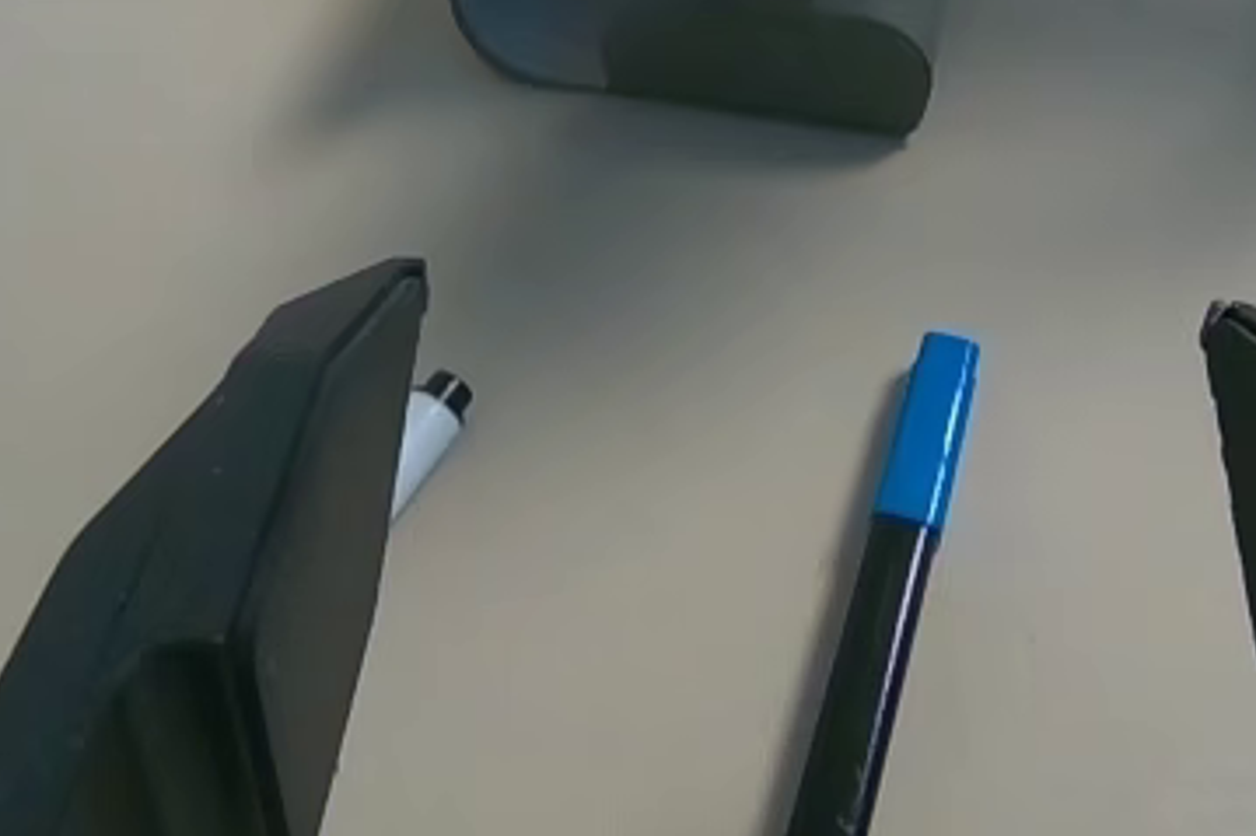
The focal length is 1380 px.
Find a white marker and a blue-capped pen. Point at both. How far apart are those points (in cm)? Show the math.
White marker: at (439, 400), depth: about 21.2 cm
Blue-capped pen: at (834, 795), depth: about 17.6 cm
Difference across the image: about 7.4 cm
Depth difference = 21.2 - 17.6 = 3.6 cm
Total distance = sqrt(difference across the image^2 + depth difference^2) = sqrt(7.4^2 + 3.6^2) = 8.2 cm
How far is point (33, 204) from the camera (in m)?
0.249
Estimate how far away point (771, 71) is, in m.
0.246
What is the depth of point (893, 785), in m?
0.182
